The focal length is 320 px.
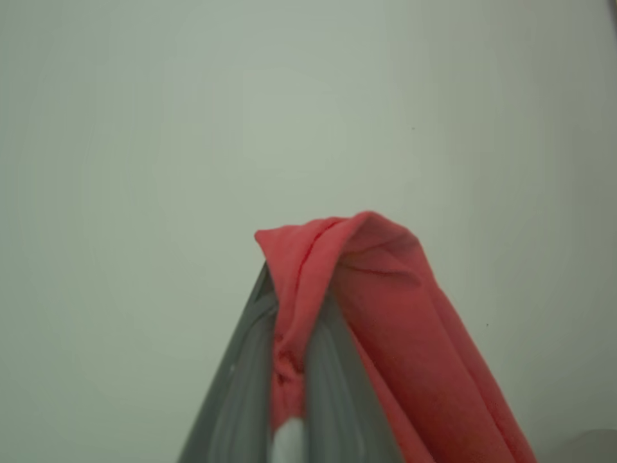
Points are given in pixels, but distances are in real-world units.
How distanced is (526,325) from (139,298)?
0.753 meters

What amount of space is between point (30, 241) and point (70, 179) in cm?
10.9

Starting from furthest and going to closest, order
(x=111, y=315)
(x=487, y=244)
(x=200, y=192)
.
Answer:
(x=487, y=244)
(x=200, y=192)
(x=111, y=315)

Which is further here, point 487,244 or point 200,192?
point 487,244

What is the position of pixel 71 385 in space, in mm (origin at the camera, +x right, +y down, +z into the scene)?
(-281, 183, 333)

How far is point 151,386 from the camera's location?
37.2 cm

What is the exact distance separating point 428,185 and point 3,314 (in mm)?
678

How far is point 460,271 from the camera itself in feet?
2.110

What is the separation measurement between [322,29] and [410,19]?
177 mm

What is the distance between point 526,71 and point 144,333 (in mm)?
853

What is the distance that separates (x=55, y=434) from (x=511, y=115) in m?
0.909

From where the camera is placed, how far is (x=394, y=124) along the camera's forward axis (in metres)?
0.598

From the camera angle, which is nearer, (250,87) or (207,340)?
(207,340)

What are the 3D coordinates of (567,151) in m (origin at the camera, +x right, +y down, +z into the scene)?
(0.547, -0.169, 0.687)

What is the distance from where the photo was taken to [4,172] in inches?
16.51

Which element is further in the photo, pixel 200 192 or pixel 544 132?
pixel 544 132

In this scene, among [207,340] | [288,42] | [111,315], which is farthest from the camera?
[288,42]

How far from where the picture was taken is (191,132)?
50.3 centimetres

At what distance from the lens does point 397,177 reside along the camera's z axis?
598mm

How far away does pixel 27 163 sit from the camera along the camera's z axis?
1.420 ft

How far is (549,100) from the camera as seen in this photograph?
2.224 ft

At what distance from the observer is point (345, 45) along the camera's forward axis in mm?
575

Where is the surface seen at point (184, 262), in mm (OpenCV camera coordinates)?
(-184, 46, 447)
